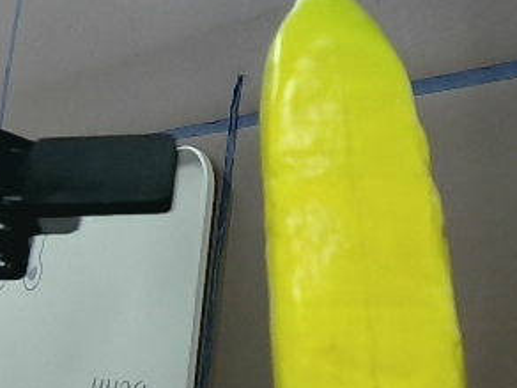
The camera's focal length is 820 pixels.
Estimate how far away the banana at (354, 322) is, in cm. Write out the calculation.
Real span ≈ 2.9 cm
Edges: (271, 330), (456, 314)
Span in the image = √((456 − 271)² + (330 − 314)²) = 186 px
Distance = focal length × real span ÷ span in the image = 820 × 2.9 ÷ 186 = 12.8 cm
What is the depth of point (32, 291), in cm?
77.9
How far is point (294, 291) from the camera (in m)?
0.125
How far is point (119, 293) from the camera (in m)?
0.676
